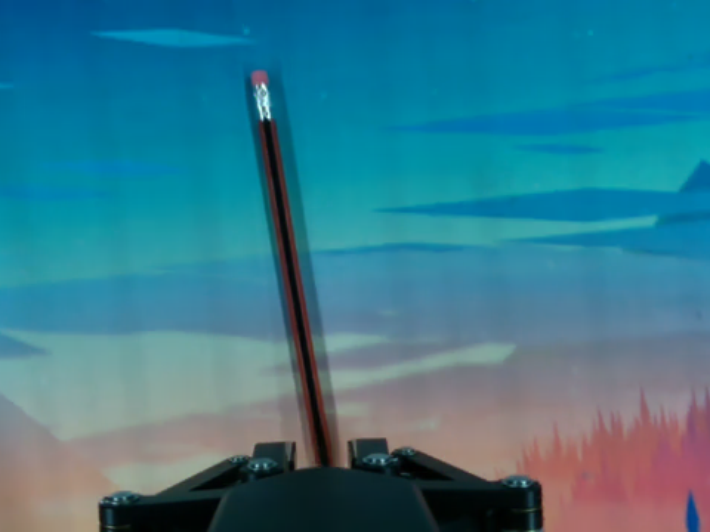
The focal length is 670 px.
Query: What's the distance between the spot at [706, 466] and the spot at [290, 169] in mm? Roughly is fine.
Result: About 219 millimeters.
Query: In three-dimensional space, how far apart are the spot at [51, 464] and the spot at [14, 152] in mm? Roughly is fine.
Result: About 137 millimeters.
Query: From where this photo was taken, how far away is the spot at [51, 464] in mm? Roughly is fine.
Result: About 289 millimeters.
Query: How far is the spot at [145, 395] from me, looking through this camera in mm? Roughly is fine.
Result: About 289 millimeters.
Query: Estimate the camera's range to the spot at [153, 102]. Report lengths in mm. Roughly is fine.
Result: About 283 millimeters.
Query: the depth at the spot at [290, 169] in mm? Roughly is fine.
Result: About 286 millimeters.
